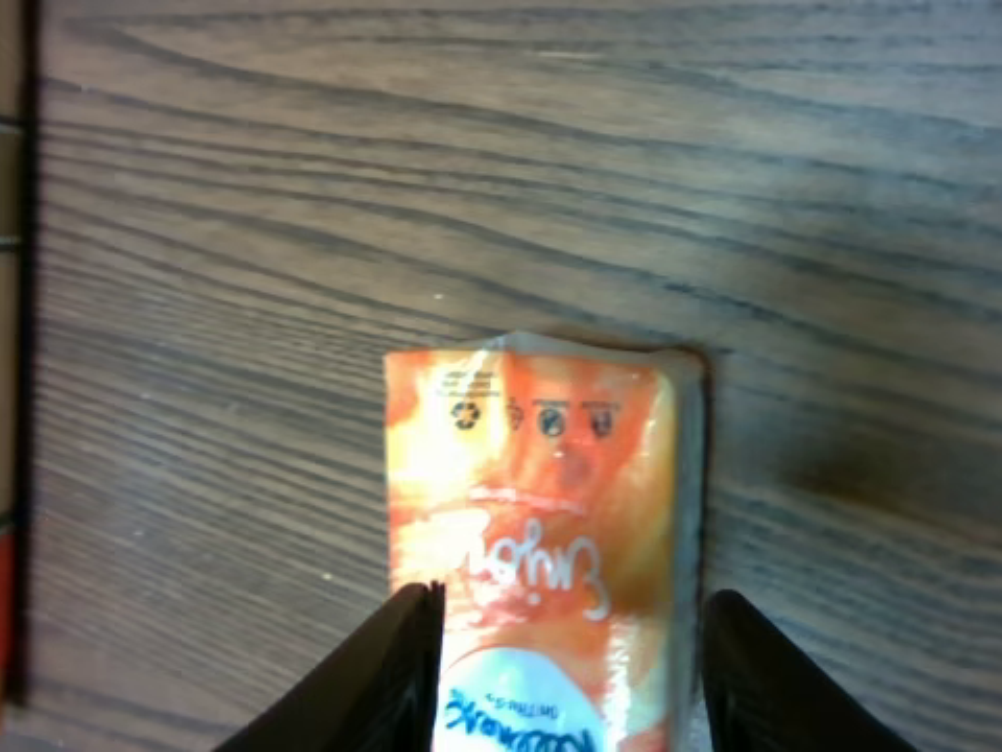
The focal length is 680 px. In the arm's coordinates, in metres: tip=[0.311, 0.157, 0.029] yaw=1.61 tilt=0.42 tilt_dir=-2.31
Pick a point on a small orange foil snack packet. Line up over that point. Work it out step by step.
Small orange foil snack packet: pixel (543, 427)
Spot straight below the gripper: (598, 586)
Gap right in the image ~ -0.009 m
Gap up in the image ~ 0.024 m
Image right, in the arm's axes = (cos(yaw), sin(yaw)) = (cos(1.61), sin(1.61)) = (-0.039, 0.999)
Image up, in the arm's axes = (-sin(yaw), cos(yaw)) = (-0.999, -0.039)
Move = gap right * image right + gap up * image up = -0.009 * (-0.039, 0.999) + 0.024 * (-0.999, -0.039) = (-0.024, -0.010) m
Target = tip + move = (0.311, 0.157) + (-0.024, -0.010) = (0.287, 0.147) m
Distance to move = sqrt((-0.024)**2 + (-0.010)**2) = 0.026 m
Lined up already (within 0.02 m)? 0.026 >= 0.02, so no
